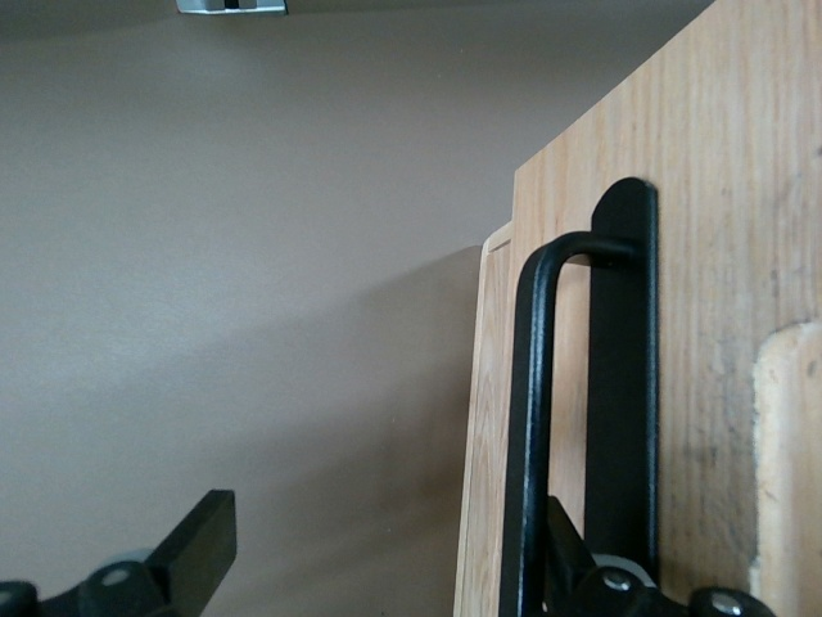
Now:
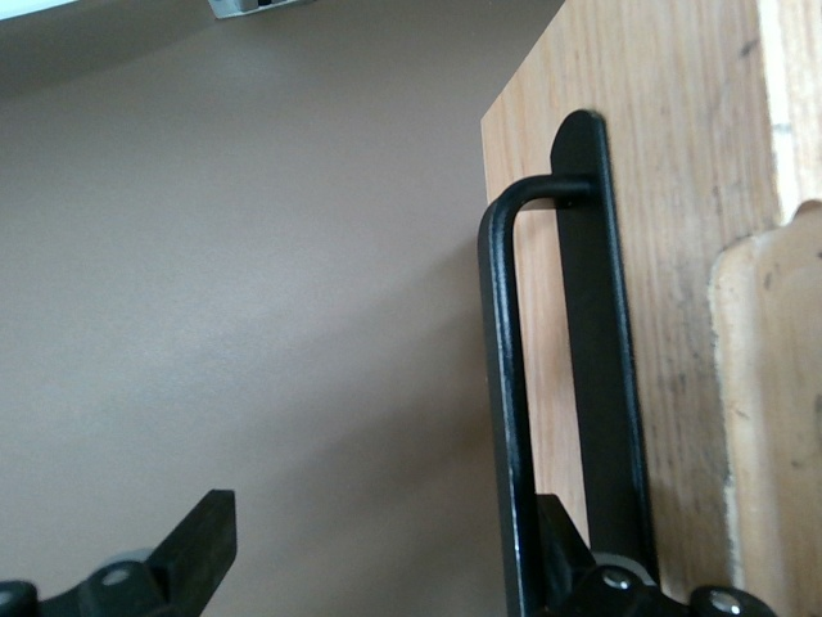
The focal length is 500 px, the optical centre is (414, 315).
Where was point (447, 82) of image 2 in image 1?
[401, 118]
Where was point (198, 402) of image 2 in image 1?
[71, 398]
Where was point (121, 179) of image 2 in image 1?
[36, 151]
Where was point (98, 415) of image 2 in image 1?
out of view
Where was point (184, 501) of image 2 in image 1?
[29, 506]
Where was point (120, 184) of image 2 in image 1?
[34, 155]
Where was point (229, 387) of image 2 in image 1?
[109, 387]
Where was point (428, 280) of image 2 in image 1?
[346, 309]
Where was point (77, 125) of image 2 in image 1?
out of view
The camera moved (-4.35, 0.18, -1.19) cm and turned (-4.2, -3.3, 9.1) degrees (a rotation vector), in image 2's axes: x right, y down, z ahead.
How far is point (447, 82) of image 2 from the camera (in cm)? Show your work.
Same point in image 1: (401, 118)
Lens distortion: small
Without the rotation = (401, 118) rotated by (4.2, 3.3, -9.1) degrees = (395, 77)
Parallax in x = 395 - 447 = -52 px
Pixels from centre = 395 - 414 = -19 px
Depth = (focal length · move right - pixels from centre · move ahead) / parallax = (500 · (-4.35) - (-19) · (-1.19)) / (-52) = (-2175 - 22.61) / (-52) = -2197.61 / (-52) = 42.3 cm
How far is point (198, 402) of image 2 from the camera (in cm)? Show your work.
Same point in image 1: (71, 398)
Lens distortion: small
Without the rotation = (71, 398) rotated by (4.2, 3.3, -9.1) degrees = (129, 407)
Parallax in x = 129 - 198 = -69 px
Pixels from centre = 129 - 414 = -285 px
Depth = (focal length · move right - pixels from centre · move ahead) / parallax = (500 · (-4.35) - (-285) · (-1.19)) / (-69) = (-2175 - 339.15) / (-69) = -2514.15 / (-69) = 36.4 cm
